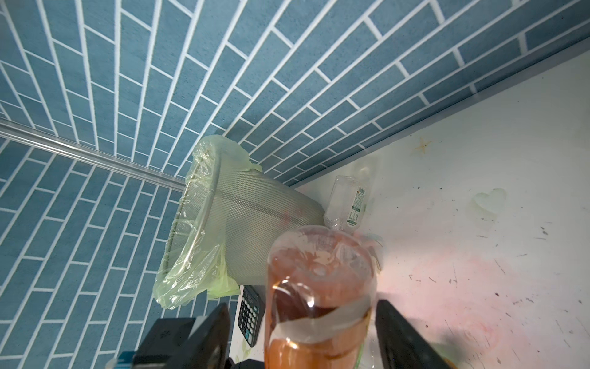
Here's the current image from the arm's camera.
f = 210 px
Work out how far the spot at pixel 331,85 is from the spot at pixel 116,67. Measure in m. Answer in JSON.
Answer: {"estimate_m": 0.372}
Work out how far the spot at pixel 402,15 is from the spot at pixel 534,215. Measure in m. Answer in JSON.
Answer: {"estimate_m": 0.280}
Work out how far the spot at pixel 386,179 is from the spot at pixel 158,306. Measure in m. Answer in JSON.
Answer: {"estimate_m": 0.731}
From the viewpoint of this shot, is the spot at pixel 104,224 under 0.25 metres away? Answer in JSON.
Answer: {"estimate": false}
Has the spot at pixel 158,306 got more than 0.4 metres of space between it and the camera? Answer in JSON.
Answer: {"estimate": true}
